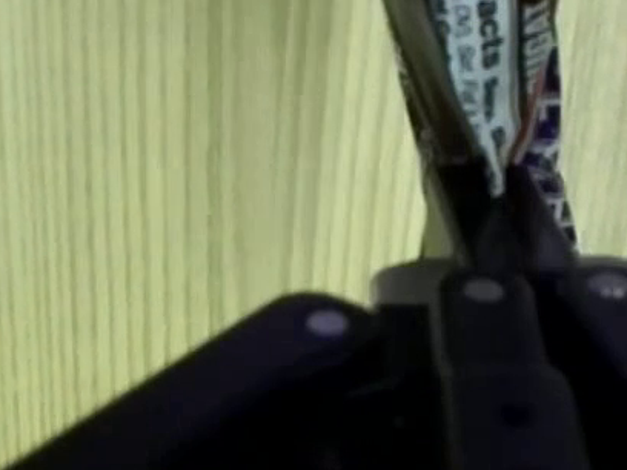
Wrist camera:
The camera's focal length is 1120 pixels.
Operator: From this vantage point, how far off is the spot at <504, 22>? A rough figure will do.
Robot: 148 millimetres
Operator: If I'm looking through this camera, how far away is the spot at <182, 168>? A rough figure will do.
Robot: 302 millimetres
Operator: Of the spot at <590, 203> and the spot at <540, 13>, which one is farther from the camera?
Robot: the spot at <590, 203>
Operator: What's the camera depth reading for the spot at <583, 189>? A rough figure will do.
Robot: 308 millimetres
Operator: need distance the spot at <269, 109> to the spot at <583, 189>
A rough figure will do.
Robot: 88 millimetres
Operator: What's the range from the camera to the spot at <269, 109>? A rough figure will do.
Robot: 295 millimetres
Operator: Tell me the distance from the camera to the spot at <49, 214>. A rough figure will do.
Robot: 307 millimetres
Operator: Find the real distance, not the image one, between the spot at <182, 168> and the spot at <540, 13>. A rough figure will do.
Robot: 166 millimetres
